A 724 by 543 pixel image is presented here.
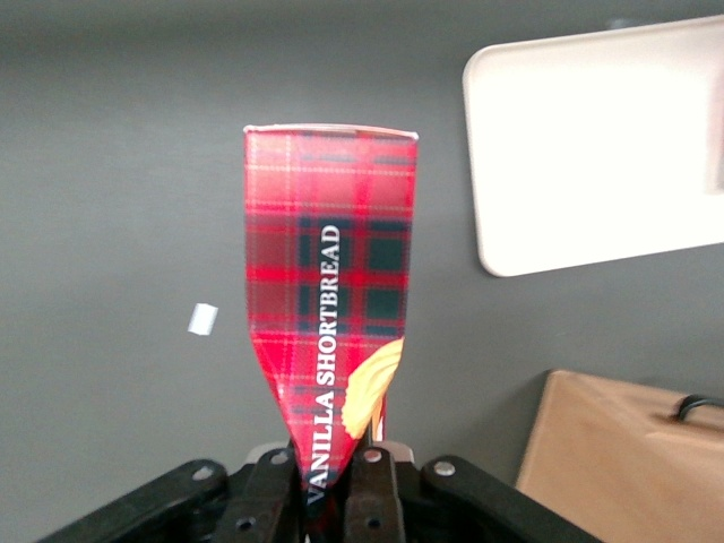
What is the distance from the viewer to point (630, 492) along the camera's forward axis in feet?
1.339

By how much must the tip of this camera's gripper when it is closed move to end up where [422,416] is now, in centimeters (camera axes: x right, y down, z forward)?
(8.7, 12.9, 40.6)

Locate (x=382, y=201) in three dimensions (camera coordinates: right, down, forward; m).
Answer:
(0.004, -0.018, 0.103)

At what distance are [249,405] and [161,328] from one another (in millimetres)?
142

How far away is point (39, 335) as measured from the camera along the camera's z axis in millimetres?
506

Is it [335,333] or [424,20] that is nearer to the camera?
[335,333]

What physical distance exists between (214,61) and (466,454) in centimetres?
56.8

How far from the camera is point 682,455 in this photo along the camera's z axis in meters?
0.386

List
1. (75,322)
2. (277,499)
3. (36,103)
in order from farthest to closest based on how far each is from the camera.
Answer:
(75,322), (36,103), (277,499)

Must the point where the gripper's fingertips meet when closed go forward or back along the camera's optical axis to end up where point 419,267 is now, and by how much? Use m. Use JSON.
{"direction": "forward", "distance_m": 0.370}

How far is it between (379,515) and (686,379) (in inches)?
26.58

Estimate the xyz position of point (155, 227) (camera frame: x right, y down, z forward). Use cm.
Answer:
(-23.8, -5.6, 49.6)

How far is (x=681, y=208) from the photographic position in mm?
549

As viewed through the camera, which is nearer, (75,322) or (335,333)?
(335,333)

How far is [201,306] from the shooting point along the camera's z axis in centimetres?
51.8

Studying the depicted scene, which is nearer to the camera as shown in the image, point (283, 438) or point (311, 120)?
point (311, 120)

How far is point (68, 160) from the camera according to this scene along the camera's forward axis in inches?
18.68

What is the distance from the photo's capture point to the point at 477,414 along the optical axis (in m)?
0.576

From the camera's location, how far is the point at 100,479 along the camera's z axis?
1.788ft

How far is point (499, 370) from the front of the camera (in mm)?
568

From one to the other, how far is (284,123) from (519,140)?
0.274 meters

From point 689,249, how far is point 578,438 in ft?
0.949

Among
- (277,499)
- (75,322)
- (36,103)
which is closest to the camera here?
(277,499)

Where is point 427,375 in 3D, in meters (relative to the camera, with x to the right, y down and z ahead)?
(0.079, 0.124, 0.560)

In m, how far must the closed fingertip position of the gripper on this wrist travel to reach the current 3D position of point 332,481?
0.052

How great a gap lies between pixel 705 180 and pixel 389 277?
2.031 feet

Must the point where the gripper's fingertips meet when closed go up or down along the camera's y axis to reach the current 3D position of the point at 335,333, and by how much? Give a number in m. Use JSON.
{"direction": "up", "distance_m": 0.039}
